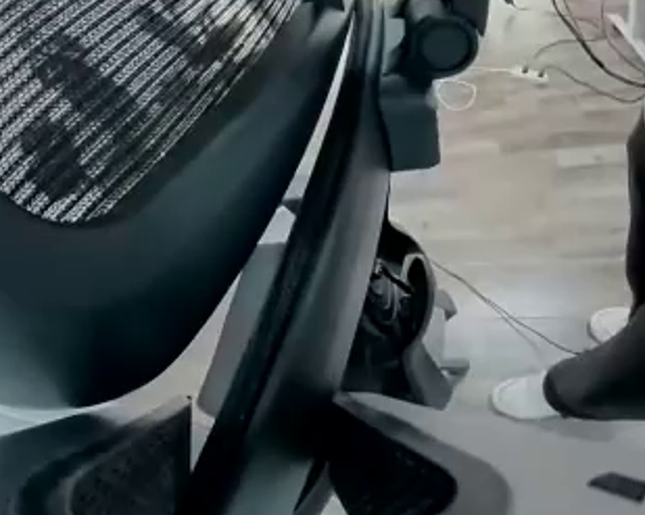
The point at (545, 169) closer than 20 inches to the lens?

No.

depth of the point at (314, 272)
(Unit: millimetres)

About 93 millimetres.

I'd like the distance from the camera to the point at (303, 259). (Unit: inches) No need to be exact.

About 4 inches.

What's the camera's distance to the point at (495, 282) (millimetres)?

About 1099 millimetres.

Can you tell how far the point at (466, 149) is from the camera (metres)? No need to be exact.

About 1.41 metres.

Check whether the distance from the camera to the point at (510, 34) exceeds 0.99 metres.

Yes.

